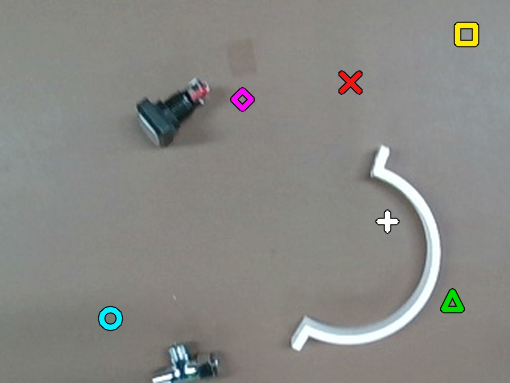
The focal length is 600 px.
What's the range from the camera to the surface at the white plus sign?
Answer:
Depth: 0.531 m.
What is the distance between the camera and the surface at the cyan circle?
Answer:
Roughly 0.549 m from the viewpoint.
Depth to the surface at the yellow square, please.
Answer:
0.529 m from the camera.
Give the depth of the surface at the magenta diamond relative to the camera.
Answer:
It's roughly 0.542 m from the lens.
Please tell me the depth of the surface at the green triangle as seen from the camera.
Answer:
Roughly 0.527 m.
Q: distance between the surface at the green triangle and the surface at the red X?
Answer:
Approximately 0.219 m.
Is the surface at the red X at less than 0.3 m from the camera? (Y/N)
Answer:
N
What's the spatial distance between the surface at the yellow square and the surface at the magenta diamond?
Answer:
I'd say 0.206 m.
